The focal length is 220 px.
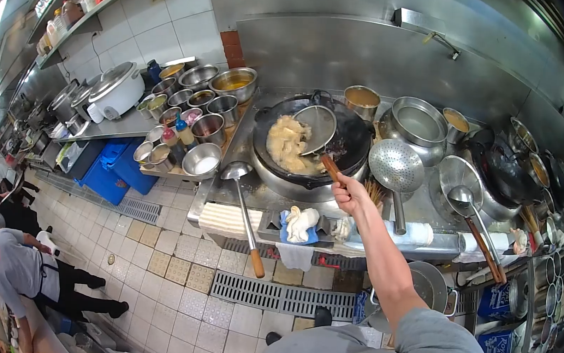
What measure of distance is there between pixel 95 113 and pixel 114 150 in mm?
388

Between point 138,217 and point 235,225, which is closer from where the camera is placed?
point 235,225

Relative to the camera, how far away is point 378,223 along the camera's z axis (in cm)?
44.7

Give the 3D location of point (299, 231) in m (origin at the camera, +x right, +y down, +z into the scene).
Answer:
(0.054, 0.165, 0.636)

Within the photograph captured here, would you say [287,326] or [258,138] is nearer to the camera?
[258,138]

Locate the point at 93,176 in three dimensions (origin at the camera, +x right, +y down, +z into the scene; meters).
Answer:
(-2.302, -0.024, 1.909)

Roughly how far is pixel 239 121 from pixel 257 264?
0.741m

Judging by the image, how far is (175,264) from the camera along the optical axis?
1442mm

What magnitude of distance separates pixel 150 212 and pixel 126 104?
3.400 ft

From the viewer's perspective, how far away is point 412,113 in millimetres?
918

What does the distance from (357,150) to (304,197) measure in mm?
284

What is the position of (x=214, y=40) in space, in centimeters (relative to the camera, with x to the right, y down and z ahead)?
(-42.2, -87.6, 114.8)

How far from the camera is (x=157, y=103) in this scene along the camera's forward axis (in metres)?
1.090

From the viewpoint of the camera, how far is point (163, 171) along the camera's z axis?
0.916m

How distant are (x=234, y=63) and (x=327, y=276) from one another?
1.548 m

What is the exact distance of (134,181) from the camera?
1762mm

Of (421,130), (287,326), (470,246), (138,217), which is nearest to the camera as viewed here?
(470,246)

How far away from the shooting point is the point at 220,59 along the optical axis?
1257 mm

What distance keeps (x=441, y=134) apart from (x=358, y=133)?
1.649 ft

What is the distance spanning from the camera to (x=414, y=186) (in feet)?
2.541

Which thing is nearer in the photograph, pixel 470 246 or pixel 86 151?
pixel 470 246

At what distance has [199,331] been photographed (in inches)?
43.94

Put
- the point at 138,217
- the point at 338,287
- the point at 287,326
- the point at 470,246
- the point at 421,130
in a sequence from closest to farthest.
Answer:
1. the point at 470,246
2. the point at 421,130
3. the point at 287,326
4. the point at 338,287
5. the point at 138,217
